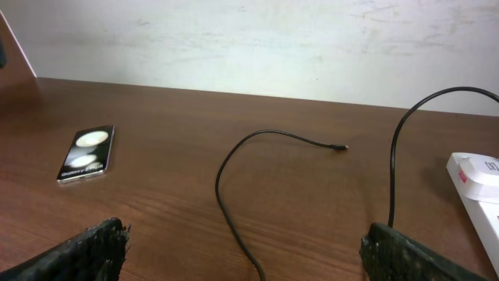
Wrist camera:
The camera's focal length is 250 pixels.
### Am I, at my fingertips, closer than 66 cm to the phone at [86, 163]?
yes

### What's the forward offset of the white adapter at [472, 168] from the fingertips along the tool axis?
17.5 cm.

### how far sideways is the white adapter at [472, 168] from the tool tip
Looks like 25.3 cm right.

